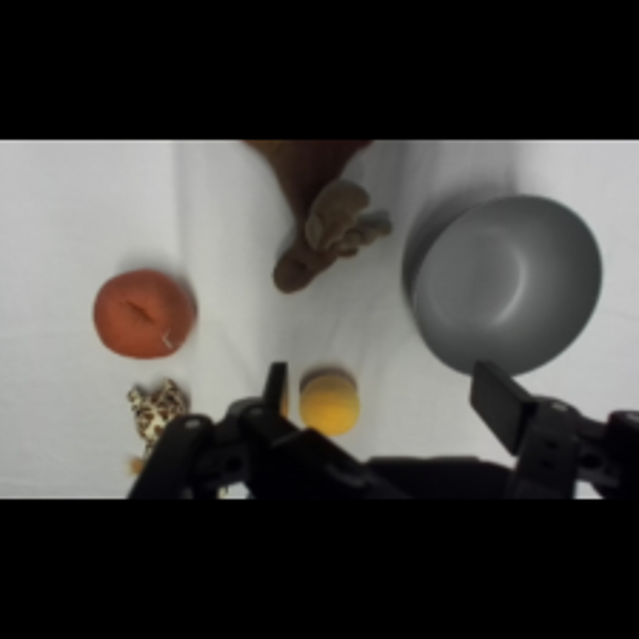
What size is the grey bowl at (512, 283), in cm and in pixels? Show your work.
Real span ≈ 17.0 cm
Edge pixels: (448, 227), (567, 346)
Span in pixels = √((567 − 448)² + (346 − 227)²) = 168 px
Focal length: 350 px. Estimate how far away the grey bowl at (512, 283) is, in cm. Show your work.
Distance from the camera = focal length × real span ÷ span in pixels = 350 × 17.0 ÷ 168 = 35.4 cm
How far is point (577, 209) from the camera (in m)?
0.36
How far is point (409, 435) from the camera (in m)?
0.45
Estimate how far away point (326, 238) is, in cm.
30.5
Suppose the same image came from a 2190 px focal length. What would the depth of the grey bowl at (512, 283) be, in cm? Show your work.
Distance from the camera = focal length × real span ÷ span in pixels = 2190 × 17.0 ÷ 168 = 221.6 cm
